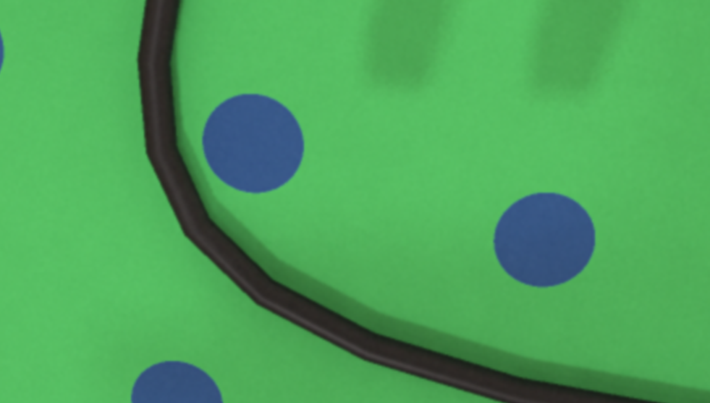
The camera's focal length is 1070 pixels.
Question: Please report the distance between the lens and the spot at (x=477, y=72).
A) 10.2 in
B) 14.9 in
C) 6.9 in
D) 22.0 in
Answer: C

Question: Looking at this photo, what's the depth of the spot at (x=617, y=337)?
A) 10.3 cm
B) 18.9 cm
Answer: B

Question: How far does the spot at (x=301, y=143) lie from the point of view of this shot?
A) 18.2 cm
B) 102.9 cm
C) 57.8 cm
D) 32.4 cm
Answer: A

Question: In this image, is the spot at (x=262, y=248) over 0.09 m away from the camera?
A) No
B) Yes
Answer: B

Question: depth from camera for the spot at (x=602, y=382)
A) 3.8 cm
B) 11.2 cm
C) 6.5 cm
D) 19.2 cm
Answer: D

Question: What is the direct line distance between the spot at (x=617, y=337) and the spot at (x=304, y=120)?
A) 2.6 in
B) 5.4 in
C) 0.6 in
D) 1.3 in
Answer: A

